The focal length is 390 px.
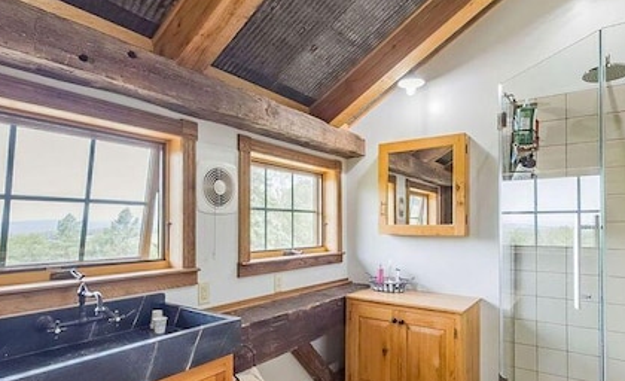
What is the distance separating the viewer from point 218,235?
2.34 m

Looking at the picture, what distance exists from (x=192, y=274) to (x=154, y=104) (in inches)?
36.4

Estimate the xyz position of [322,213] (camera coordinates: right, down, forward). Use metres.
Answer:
(0.08, 0.21, 3.39)

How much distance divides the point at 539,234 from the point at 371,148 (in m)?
1.41

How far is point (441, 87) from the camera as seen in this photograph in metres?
3.07

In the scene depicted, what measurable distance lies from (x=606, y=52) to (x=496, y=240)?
4.21 ft

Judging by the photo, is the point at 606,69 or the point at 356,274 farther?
the point at 356,274

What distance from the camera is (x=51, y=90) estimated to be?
1.65 metres

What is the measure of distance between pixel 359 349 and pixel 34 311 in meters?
1.97

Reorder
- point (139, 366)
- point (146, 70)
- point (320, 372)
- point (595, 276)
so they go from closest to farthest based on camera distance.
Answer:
1. point (139, 366)
2. point (146, 70)
3. point (595, 276)
4. point (320, 372)

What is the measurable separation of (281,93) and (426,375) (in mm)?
2120

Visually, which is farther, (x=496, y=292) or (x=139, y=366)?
(x=496, y=292)

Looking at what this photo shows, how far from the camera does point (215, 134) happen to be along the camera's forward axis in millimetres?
2368

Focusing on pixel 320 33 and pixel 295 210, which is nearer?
pixel 320 33

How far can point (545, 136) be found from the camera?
8.49 feet

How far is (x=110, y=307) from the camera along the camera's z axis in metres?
1.77

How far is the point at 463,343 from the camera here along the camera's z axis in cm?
239

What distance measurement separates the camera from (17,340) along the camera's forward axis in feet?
4.83

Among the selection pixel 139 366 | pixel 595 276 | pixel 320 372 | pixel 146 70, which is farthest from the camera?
pixel 320 372

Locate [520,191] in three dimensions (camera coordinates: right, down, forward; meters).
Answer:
(1.37, 0.01, 2.60)

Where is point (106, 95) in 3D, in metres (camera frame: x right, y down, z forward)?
(-0.95, -0.43, 1.85)

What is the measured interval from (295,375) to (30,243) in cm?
193

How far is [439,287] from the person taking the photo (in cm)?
293
